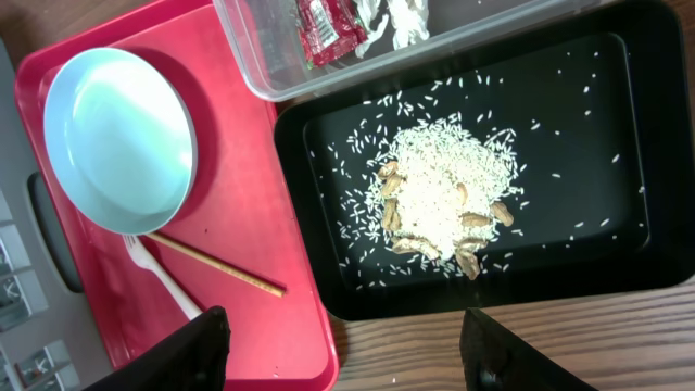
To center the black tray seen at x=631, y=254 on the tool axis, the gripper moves 0.220 metres to the right and 0.082 metres down.
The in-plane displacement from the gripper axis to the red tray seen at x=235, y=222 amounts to 0.111 metres to the left and 0.101 metres down.
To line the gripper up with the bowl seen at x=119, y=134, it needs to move 0.235 metres to the left.
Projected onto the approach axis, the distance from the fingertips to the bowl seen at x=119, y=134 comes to 0.282 metres.
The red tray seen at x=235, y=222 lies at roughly 0.355 metres from the camera.
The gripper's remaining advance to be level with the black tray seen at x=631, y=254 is 0.154 metres.
